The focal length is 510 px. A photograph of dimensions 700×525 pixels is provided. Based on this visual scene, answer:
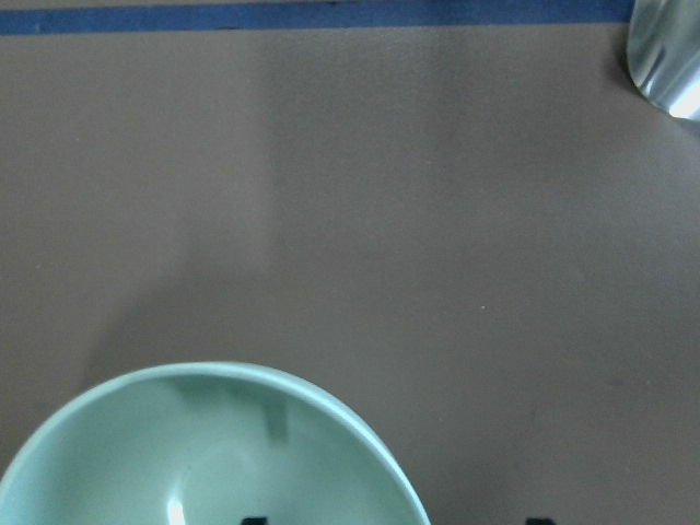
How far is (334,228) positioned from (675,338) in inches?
5.25

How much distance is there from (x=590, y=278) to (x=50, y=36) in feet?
0.751

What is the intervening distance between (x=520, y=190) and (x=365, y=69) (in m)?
0.074

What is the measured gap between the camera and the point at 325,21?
7.53 inches

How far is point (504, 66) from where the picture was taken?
0.187m

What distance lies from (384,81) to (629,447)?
16.6 centimetres

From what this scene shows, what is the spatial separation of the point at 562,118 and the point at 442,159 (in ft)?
0.151

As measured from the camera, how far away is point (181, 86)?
0.643 ft

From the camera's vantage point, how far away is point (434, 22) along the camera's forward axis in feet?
0.619

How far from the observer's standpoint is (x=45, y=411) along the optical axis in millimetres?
205

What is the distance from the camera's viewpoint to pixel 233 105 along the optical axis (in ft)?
0.640

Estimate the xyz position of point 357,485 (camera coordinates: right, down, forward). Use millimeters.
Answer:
(2, 81, 183)

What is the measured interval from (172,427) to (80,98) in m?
0.132

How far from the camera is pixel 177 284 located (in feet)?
0.654

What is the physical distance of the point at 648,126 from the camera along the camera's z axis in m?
0.184

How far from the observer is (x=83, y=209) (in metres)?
0.201

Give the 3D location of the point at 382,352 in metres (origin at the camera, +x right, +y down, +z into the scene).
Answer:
(0.012, 0.035, 0.195)

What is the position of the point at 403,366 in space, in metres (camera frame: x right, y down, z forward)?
(0.020, 0.041, 0.194)
